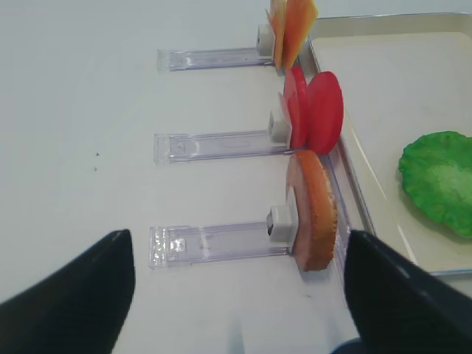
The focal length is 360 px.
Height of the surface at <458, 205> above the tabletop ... 0.8 inches.
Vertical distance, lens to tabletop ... 12.4 inches.
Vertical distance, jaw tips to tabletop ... 7.9 inches.
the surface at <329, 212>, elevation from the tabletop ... 3.6 inches.
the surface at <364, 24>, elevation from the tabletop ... 0.6 inches.
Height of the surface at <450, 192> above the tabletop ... 0.8 inches.
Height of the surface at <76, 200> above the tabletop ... 0.0 inches.
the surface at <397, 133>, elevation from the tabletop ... 0.0 inches.
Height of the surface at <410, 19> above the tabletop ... 0.9 inches.
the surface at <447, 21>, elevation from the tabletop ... 0.8 inches.
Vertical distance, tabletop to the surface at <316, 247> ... 2.8 inches.
